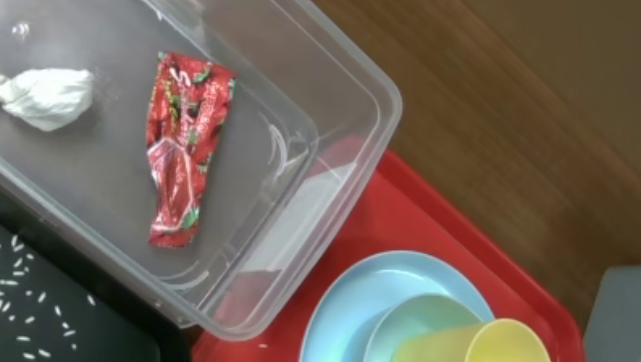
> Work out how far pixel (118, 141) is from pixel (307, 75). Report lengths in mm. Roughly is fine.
134 millimeters
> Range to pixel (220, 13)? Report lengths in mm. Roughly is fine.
360 millimeters
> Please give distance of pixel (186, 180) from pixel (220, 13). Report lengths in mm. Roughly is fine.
118 millimeters
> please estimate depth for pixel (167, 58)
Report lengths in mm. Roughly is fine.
357 millimeters
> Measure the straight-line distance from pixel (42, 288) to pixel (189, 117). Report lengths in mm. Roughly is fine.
145 millimeters
